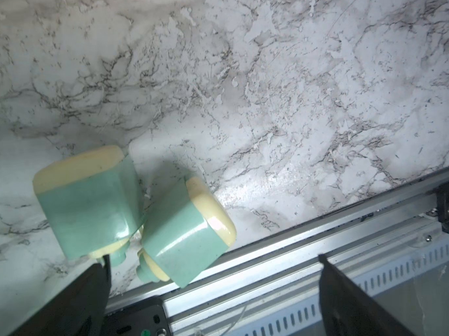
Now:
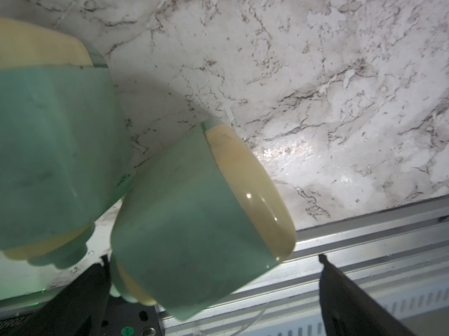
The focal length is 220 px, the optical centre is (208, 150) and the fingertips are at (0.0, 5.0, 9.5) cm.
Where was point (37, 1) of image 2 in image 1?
[89, 123]
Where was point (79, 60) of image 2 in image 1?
[120, 157]
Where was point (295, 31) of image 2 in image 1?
[232, 117]
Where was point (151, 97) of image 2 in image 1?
[153, 164]
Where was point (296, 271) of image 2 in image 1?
[265, 271]
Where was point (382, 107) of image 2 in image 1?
[295, 151]
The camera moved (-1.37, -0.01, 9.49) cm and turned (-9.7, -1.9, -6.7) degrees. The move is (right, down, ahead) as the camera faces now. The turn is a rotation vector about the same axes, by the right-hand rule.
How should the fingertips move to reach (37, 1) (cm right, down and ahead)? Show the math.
In image 1: (89, 123)
Lens distortion: small
Without the rotation = (89, 123) rotated by (9.7, 1.9, 6.7) degrees = (100, 71)
Shift in y = 71 − 1 = 70 px
Pixels from centre = 71 − 150 = -79 px
Depth = (focal length × move down − pixels from centre × move ahead) / shift = (220 × (-0.01) − (-79) × 9.49) / 70 = (-2.2 − (-749.71)) / 70 = 747.51 / 70 = 10.7 cm
Right of the camera ≈ -8.4 cm
Down from the camera ≈ -6.8 cm
From the fingertips = (right, down, depth) − fingertips = (-8.4, -6.8, 10.7) − (0.0, 5.0, 9.5) = (-8.4, -11.8, 1.2) cm
Between the fingers? no
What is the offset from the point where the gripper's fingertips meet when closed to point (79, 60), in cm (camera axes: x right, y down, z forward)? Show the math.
In image 1: (120, 157)
Lens distortion: small
Without the rotation = (120, 157) rotated by (9.7, 1.9, 6.7) degrees = (129, 110)
Shift in x = 129 − 79 = 50 px
Pixels from centre = 129 − 208 = -79 px
Depth = (focal length × move right − pixels from centre × move ahead) / shift = (220 × (-1.37) − (-79) × 9.49) / 50 = (-301.4 − (-749.71)) / 50 = 448.31 / 50 = 9.0 cm
Right of the camera ≈ -5.3 cm
Down from the camera ≈ -3.5 cm
From the fingertips = (right, down, depth) − fingertips = (-5.3, -3.5, 9.0) − (0.0, 5.0, 9.5) = (-5.3, -8.5, -0.5) cm
Between the fingers? no
